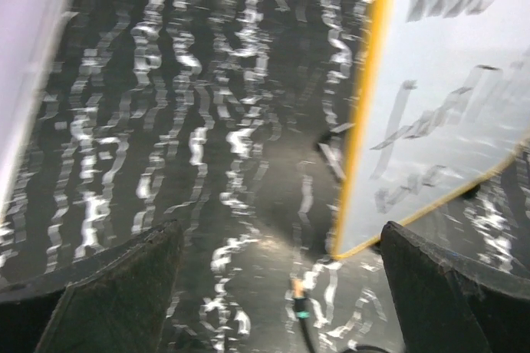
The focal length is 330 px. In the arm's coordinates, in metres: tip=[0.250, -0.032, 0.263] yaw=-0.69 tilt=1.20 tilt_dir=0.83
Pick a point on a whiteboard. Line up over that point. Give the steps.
Whiteboard: at (469, 57)
Spot straight below the gripper: (255, 270)
Error right in the image ≈ 0.115 m
Error up in the image ≈ 0.106 m
Image right, in the arm's axes = (cos(yaw), sin(yaw)) = (cos(-0.69), sin(-0.69)) = (0.771, -0.637)
Image up, in the arm's axes = (-sin(yaw), cos(yaw)) = (0.637, 0.771)
Move = error right × image right + error up × image up = 0.115 × (0.771, -0.637) + 0.106 × (0.637, 0.771) = (0.156, 0.008) m
New position = tip + move = (0.250, -0.032) + (0.156, 0.008) = (0.406, -0.024) m
Length of the move = √(0.156² + 0.008²) = 0.156 m
Lined up before moving (within 0.02 m)? 0.156 ≥ 0.02, so no
